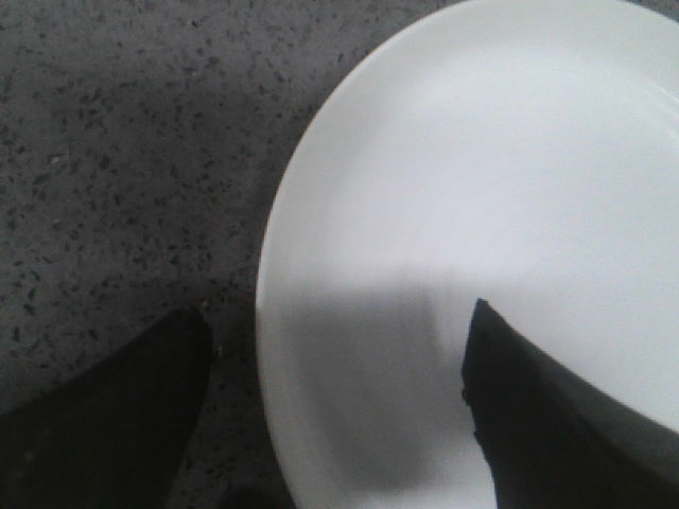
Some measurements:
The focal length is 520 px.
**Question:** How much distance separates the camera from the spot at (x=187, y=135)?
[A] 29.2 cm
[B] 14.5 cm
**Answer:** [B]

**Question:** More than 7.5 cm between the camera and the spot at (x=417, y=344)?
[A] Yes
[B] No
**Answer:** [A]

**Question:** Along the viewing direction, how far away is the spot at (x=380, y=50)?
[A] 13.7 cm
[B] 7.7 cm
**Answer:** [A]

**Question:** How far is the spot at (x=406, y=156) from the spot at (x=228, y=174)?
[A] 2.4 cm
[B] 5.1 cm
**Answer:** [B]

**Question:** Are the camera and the spot at (x=250, y=182) separated by more than 20 cm?
[A] No
[B] Yes
**Answer:** [A]

